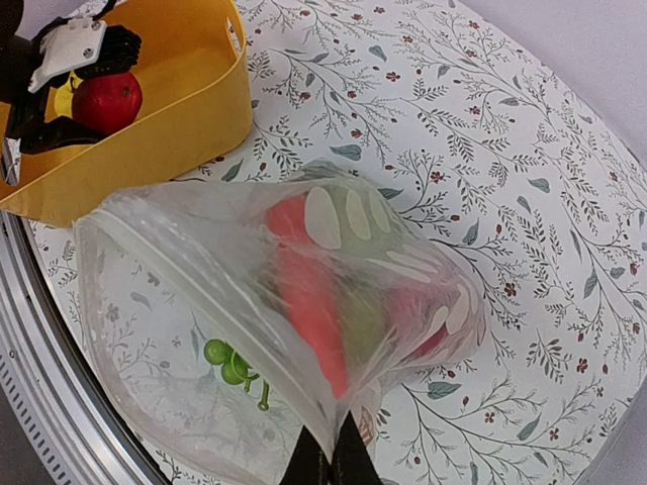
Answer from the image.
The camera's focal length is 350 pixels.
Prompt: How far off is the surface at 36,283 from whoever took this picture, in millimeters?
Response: Roughly 310 mm

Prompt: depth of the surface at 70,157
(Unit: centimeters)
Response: Roughly 34.8 cm

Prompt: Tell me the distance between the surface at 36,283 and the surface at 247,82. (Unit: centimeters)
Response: Roughly 33.7 cm

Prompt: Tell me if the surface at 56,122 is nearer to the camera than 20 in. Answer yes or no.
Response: Yes

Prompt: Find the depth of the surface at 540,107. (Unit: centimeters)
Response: Roughly 37.3 cm

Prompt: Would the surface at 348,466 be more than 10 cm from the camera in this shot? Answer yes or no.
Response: No

